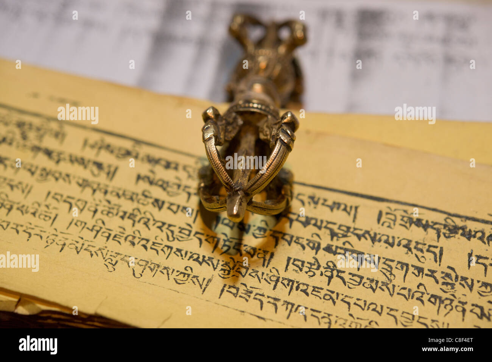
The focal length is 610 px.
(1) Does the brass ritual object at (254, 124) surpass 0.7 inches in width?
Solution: Yes
